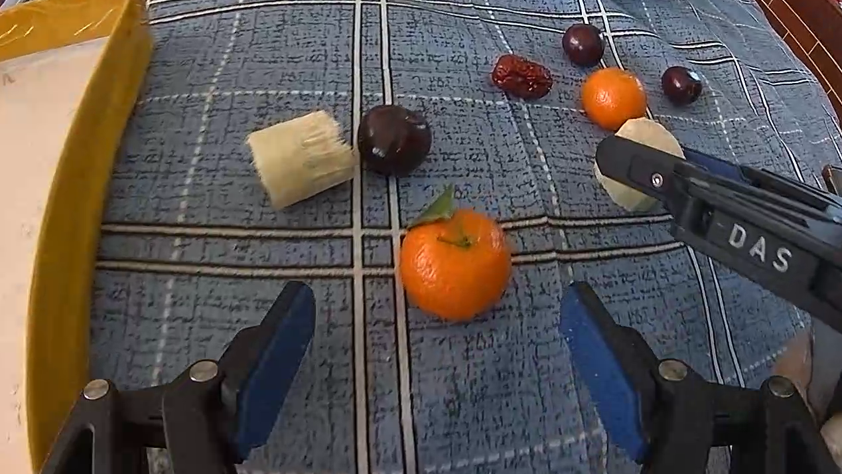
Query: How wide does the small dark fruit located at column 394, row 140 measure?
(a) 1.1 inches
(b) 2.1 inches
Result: (a) 1.1 inches
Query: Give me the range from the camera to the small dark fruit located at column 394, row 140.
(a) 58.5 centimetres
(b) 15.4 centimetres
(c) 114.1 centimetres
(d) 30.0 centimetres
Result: (b) 15.4 centimetres
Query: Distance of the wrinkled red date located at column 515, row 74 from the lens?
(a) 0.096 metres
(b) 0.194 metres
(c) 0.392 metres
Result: (b) 0.194 metres
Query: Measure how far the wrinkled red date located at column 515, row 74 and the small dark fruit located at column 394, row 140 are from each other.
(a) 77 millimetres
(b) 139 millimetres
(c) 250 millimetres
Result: (a) 77 millimetres
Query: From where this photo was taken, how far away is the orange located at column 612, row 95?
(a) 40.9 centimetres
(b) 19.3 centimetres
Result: (b) 19.3 centimetres
